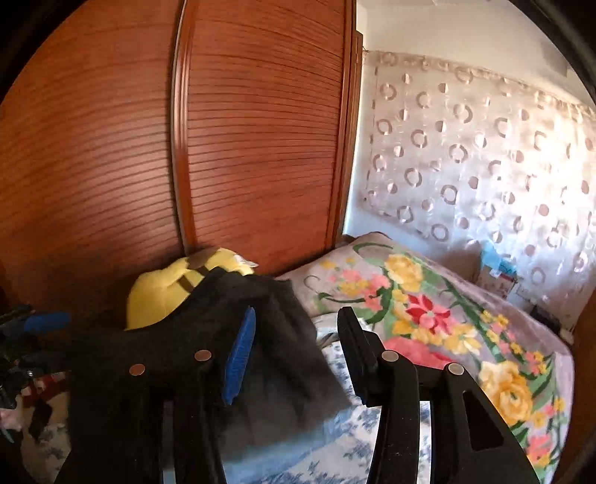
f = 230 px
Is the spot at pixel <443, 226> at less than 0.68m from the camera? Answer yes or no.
no
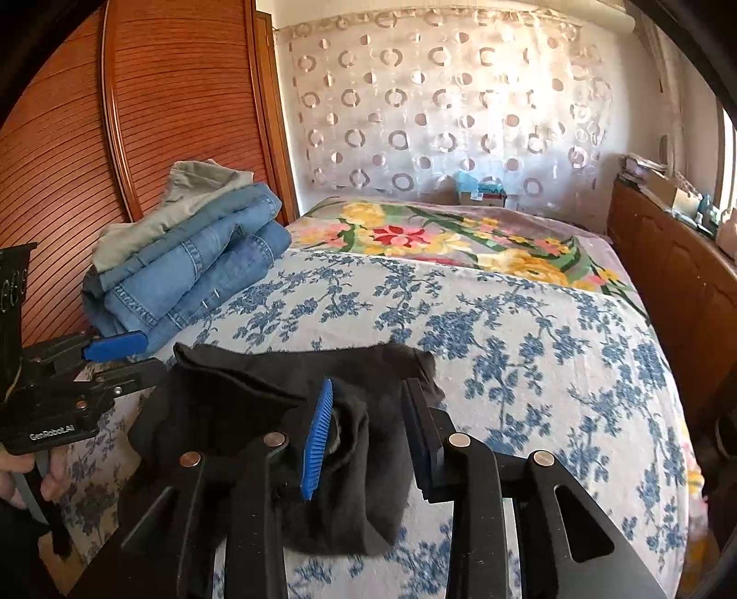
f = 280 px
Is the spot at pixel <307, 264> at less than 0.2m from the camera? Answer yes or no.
no
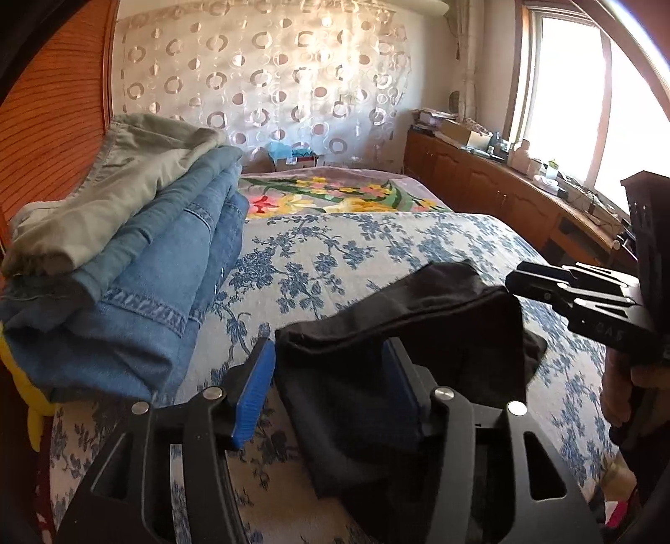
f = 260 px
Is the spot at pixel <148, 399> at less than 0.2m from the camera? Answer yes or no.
yes
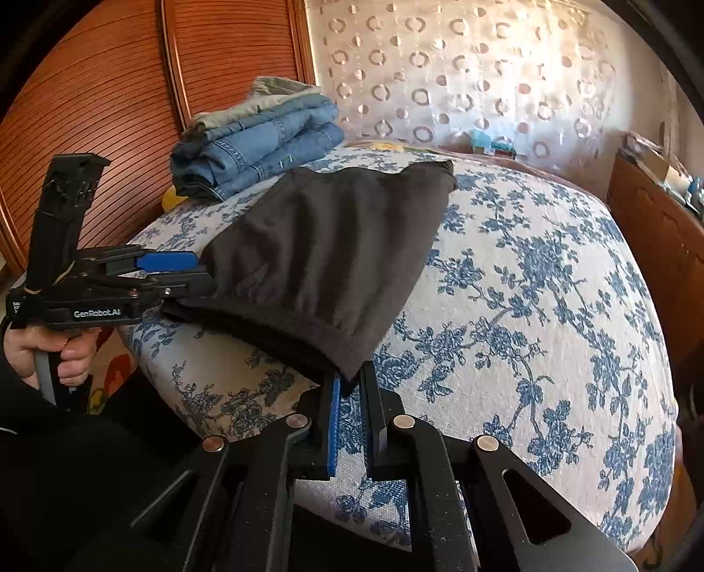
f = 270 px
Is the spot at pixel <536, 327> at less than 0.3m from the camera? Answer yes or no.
yes
